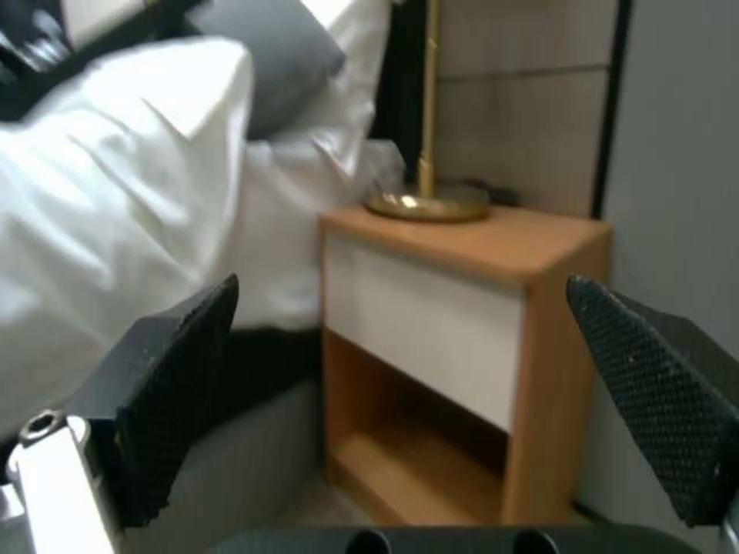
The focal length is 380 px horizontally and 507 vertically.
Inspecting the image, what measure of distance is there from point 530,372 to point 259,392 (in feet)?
1.475

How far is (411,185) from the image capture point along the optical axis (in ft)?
2.276

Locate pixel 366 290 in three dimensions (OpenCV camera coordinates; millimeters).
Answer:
(-3, 15, 600)

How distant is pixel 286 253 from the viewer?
63.4cm

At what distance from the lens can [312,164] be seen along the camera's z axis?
2.114 feet

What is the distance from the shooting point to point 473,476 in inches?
28.04

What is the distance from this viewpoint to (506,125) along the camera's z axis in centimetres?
70.6

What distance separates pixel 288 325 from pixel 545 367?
15.99 inches

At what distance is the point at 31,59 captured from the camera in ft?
1.407

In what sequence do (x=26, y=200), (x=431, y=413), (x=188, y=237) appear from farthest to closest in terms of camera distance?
(x=431, y=413), (x=188, y=237), (x=26, y=200)

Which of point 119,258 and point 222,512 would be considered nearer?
point 119,258

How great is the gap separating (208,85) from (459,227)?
1.213 ft

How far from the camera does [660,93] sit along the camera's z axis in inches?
21.20

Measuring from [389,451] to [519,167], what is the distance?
1.620 ft

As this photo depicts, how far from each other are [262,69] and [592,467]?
791mm

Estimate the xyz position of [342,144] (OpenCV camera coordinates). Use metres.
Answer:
(-0.047, -0.181, 0.673)

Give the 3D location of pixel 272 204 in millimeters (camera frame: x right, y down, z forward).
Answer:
(-155, -90, 604)

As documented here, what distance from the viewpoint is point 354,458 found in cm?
75.5

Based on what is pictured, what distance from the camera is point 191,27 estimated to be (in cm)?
53.9

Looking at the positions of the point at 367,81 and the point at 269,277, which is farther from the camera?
the point at 367,81

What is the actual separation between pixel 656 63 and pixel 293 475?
795mm

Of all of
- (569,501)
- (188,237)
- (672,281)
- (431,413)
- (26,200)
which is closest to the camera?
(26,200)

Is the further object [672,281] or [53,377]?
[672,281]
